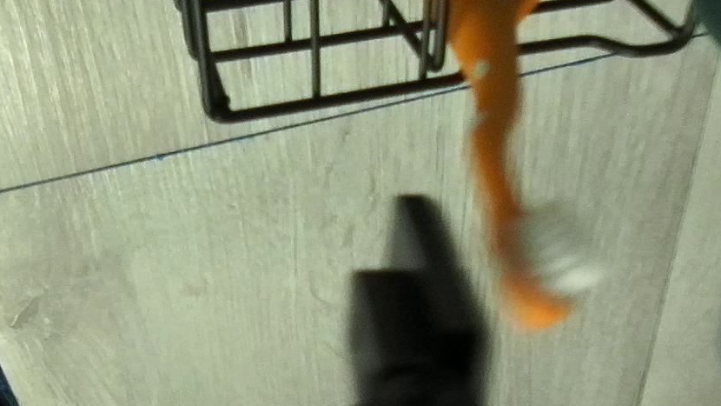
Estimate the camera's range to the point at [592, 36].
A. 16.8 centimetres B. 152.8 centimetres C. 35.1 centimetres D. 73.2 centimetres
C. 35.1 centimetres

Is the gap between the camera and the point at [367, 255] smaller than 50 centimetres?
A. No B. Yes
B. Yes

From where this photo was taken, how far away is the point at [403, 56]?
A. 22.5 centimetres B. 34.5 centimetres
B. 34.5 centimetres

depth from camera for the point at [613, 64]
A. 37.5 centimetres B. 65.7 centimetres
A. 37.5 centimetres

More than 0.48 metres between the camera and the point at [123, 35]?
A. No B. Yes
A. No

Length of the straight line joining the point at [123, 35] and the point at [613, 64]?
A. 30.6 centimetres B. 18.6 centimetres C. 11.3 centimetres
B. 18.6 centimetres

